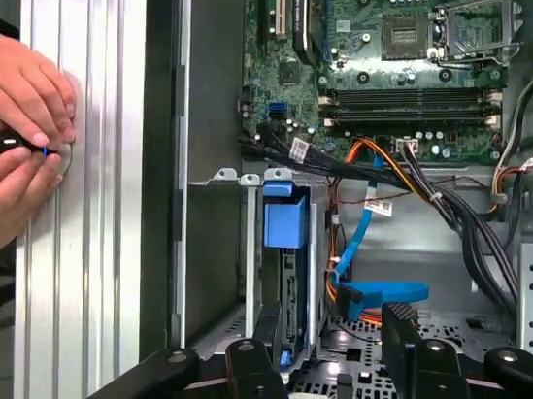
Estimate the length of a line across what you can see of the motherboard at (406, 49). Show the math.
Real size ≈ 24.1 cm
Edge pixels: (245, 49), (502, 49)
Size in pixels = 502 - 245 = 257 px
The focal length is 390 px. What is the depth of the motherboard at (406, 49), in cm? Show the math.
Depth = focal length × real size / size in pixels = 390 × 24.1 / 257 = 36.6 cm
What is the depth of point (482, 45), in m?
0.346
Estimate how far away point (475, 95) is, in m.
0.342
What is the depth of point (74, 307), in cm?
44.3
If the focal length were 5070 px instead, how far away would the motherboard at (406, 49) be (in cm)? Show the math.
Depth = focal length × real size / size in pixels = 5070 × 24.1 / 257 = 475.4 cm
